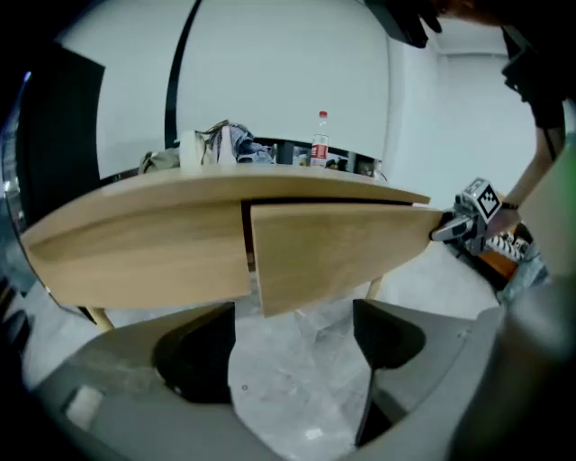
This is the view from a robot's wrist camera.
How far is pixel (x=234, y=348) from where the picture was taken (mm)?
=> Approx. 317 mm
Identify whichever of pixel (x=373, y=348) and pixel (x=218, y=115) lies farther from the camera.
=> Pixel (x=218, y=115)
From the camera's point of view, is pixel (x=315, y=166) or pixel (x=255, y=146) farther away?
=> Pixel (x=255, y=146)
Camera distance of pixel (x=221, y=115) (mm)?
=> Approx. 668 mm
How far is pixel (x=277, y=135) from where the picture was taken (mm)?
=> Approx. 829 mm
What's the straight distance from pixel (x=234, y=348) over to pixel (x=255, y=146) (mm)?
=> Approx. 922 mm
